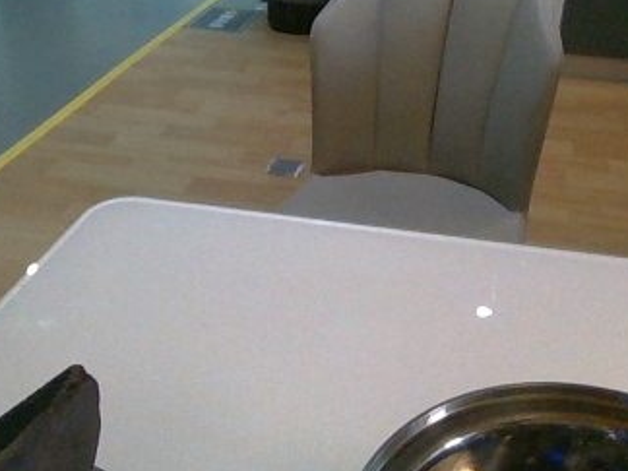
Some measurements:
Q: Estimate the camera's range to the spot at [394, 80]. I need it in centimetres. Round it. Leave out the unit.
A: 155
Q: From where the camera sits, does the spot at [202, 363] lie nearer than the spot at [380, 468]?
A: Nope.
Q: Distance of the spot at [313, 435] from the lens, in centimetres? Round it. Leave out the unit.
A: 58
